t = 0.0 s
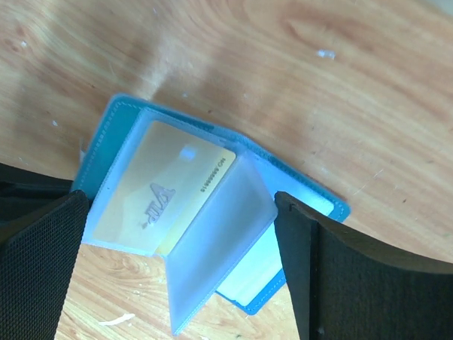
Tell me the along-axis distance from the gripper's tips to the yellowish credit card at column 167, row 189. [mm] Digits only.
23
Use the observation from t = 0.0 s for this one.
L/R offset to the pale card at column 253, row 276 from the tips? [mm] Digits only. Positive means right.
+47
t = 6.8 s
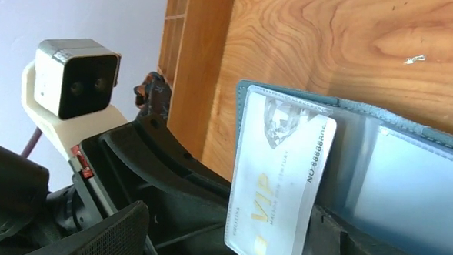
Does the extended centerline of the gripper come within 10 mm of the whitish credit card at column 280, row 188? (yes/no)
No.
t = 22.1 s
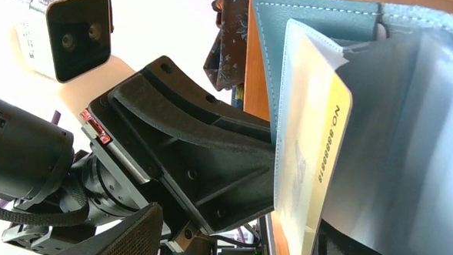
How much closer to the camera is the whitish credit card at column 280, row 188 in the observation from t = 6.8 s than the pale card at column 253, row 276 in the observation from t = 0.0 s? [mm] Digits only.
60
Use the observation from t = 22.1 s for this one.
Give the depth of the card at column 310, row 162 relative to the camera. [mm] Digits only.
109
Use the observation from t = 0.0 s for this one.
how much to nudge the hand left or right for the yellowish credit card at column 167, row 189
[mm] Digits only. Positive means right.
-8
